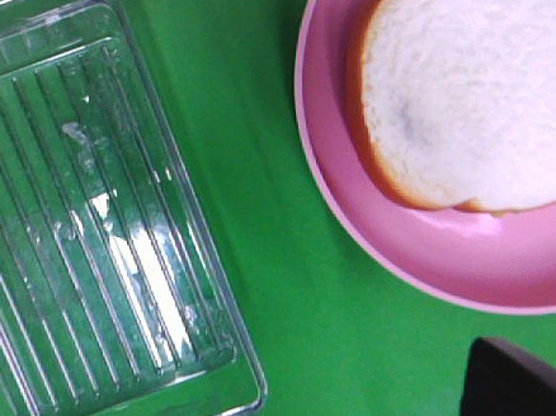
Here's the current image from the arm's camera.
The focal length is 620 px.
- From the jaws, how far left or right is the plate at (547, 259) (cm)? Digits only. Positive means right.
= 16.5
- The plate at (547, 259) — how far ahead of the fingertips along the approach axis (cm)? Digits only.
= 17.4
